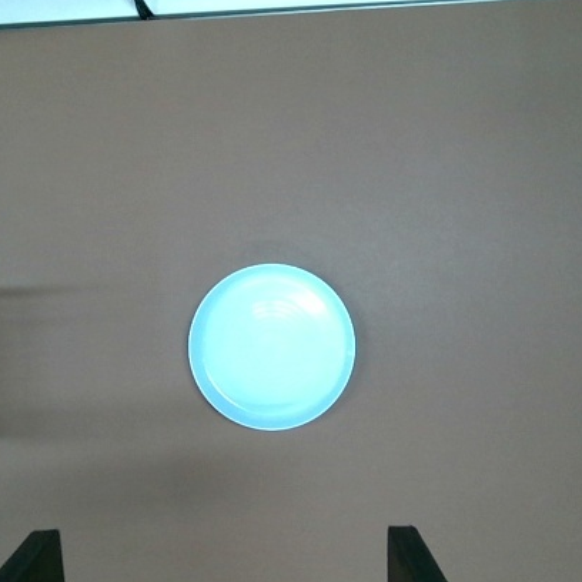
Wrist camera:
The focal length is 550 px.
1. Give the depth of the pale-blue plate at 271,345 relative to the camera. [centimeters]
62.1
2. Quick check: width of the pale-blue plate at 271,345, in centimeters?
18.7
